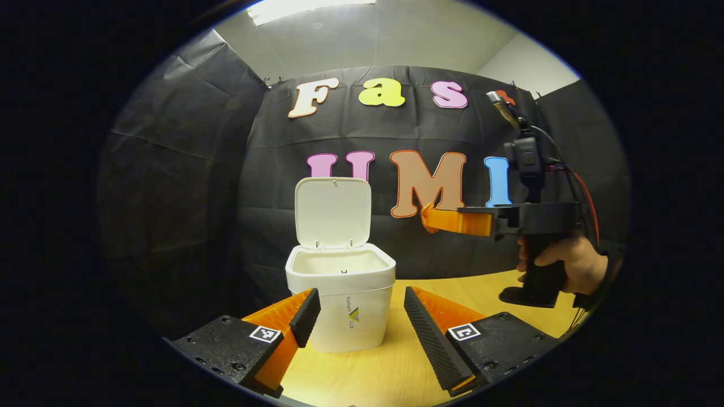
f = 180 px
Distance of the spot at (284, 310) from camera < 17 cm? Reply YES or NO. YES
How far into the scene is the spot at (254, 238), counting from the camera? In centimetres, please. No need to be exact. ~82 cm
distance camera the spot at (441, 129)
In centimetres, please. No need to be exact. ~66 cm
